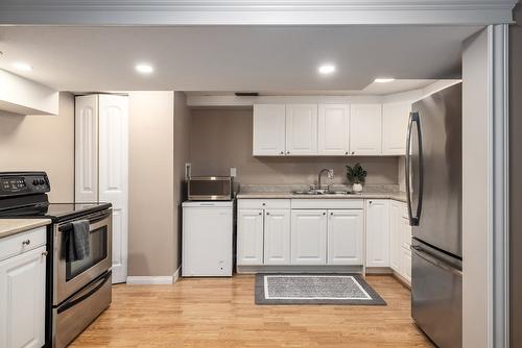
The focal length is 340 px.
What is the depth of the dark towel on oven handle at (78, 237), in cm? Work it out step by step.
Opposite edges: (81, 219), (78, 260)
True size ≈ 29.0 cm
Size in pixels = √((81 - 78)² + (260 - 219)²) = 41 px
Distance = focal length · true size / size in pixels = 340 · 29.0 / 41 = 240.5 cm
